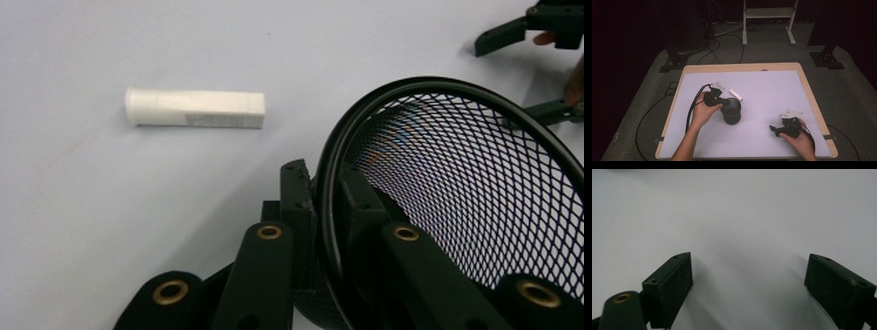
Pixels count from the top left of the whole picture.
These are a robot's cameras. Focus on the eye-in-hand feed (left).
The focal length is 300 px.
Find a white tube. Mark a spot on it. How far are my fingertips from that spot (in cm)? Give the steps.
Where the fingertips would meet: pixel (317, 185), depth ≈ 11.4 cm
White tube: pixel (193, 108), depth ≈ 20.2 cm
Ahead = object depth - fingertip depth = 20.2 - 11.4 = 8.8 cm
Right of the fingertips ≈ -7.6 cm
Down from the fingertips ≈ -4.5 cm
Distance = sqrt(ahead^2 + right^2 + down^2) = sqrt(8.8^2 + (-7.6)^2 + (-4.5)^2) = 12.5 cm
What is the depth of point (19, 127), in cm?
20.2
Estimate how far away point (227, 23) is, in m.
0.264
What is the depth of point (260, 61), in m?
0.252
